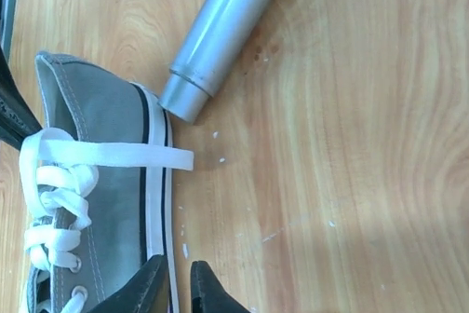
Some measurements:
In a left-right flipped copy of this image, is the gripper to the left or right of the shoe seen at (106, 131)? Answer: left
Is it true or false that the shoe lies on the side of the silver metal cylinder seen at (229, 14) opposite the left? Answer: false
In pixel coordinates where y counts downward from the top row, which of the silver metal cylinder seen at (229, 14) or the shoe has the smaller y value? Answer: the silver metal cylinder
